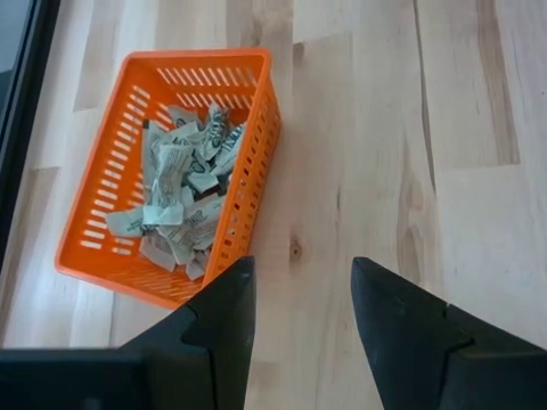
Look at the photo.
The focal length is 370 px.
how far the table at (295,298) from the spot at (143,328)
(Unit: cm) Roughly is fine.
11 cm.

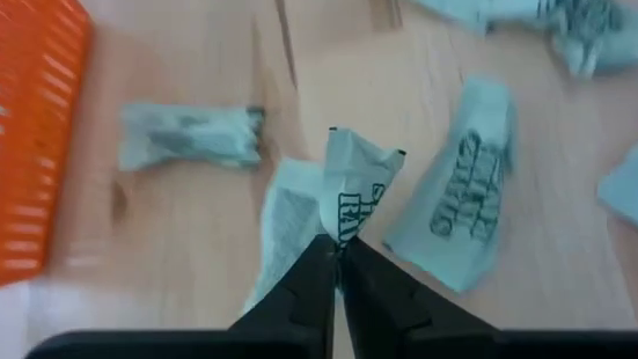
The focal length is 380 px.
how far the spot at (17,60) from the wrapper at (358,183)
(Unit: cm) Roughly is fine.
14 cm.

